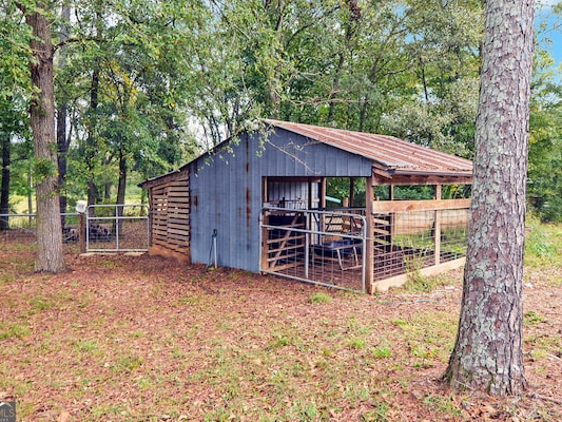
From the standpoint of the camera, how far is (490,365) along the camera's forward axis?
2919 millimetres

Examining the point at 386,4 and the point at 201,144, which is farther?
the point at 201,144

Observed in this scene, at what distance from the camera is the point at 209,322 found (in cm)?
559

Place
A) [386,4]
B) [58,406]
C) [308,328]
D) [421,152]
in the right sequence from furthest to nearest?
[386,4] → [421,152] → [308,328] → [58,406]

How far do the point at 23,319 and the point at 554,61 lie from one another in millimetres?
24025

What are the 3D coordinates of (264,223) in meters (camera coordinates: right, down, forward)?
(-0.35, 0.25, 8.45)

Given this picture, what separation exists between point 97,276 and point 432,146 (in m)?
11.1

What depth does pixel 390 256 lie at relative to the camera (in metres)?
7.99

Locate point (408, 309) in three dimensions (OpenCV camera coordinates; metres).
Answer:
(1.88, 1.45, 5.90)

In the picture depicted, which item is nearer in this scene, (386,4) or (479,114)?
(479,114)

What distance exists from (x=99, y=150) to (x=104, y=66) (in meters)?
2.45

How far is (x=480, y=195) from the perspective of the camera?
2927 millimetres

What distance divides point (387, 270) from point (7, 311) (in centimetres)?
622

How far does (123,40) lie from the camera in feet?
22.4

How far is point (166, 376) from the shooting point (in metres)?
3.97

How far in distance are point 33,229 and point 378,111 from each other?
1401 cm

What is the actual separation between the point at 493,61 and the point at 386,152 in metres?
5.10

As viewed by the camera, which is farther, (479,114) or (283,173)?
(283,173)

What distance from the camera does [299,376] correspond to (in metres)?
3.77

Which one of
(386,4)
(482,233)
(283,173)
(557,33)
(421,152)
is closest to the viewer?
(482,233)

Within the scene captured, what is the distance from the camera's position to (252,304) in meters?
6.44

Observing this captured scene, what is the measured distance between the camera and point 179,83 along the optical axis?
713 cm

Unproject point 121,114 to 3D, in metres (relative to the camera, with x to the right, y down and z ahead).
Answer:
(-3.61, -2.19, 9.28)
